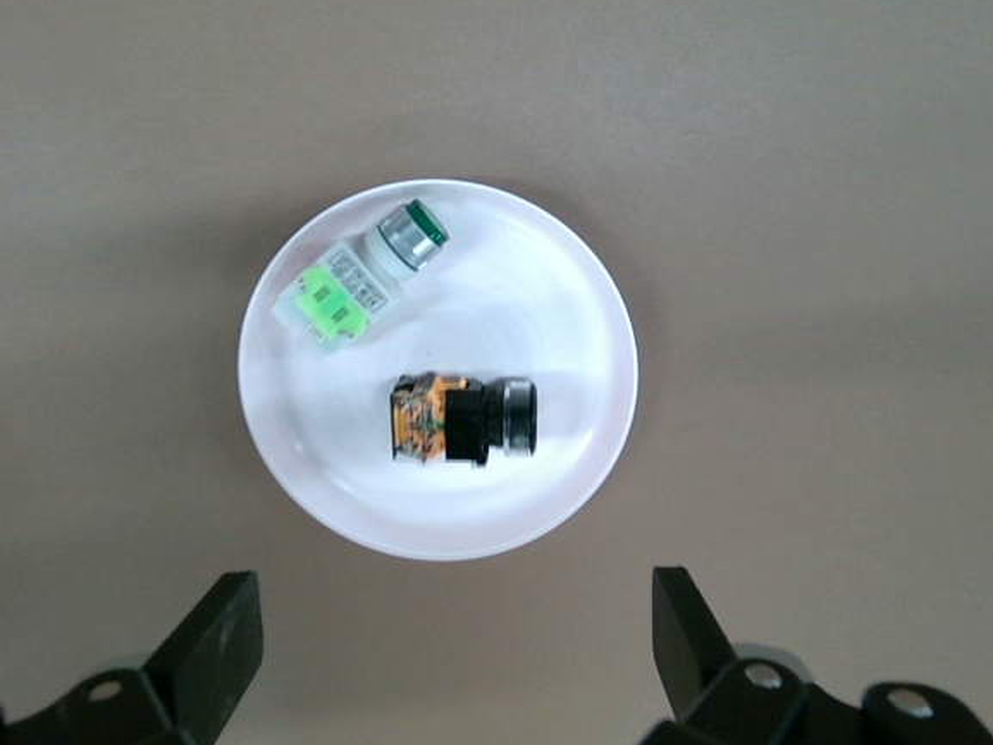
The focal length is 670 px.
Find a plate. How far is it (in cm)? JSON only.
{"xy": [601, 439], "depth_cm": 32.4}
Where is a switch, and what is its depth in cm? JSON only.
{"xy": [462, 417], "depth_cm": 30.4}
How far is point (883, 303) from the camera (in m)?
0.32
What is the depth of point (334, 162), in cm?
30.0
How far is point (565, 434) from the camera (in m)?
0.33
